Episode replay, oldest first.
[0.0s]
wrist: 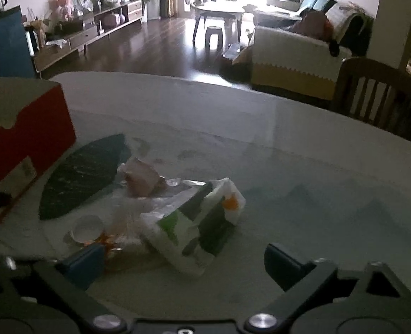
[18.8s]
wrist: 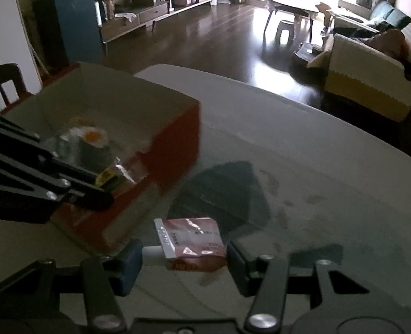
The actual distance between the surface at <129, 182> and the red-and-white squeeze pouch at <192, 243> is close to 105 millimeters.
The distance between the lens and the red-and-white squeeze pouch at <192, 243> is 122 millimeters.
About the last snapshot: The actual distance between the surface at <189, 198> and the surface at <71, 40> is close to 2186 millimeters.
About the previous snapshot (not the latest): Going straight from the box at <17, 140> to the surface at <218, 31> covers 3349 millimeters.
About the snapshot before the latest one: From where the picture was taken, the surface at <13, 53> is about 1714 millimeters away.
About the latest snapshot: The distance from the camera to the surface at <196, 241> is 123 millimeters.
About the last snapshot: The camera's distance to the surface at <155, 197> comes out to 351 millimeters.
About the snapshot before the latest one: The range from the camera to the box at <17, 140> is 284 millimeters.
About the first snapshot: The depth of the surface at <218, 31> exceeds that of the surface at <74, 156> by 2745 millimeters.
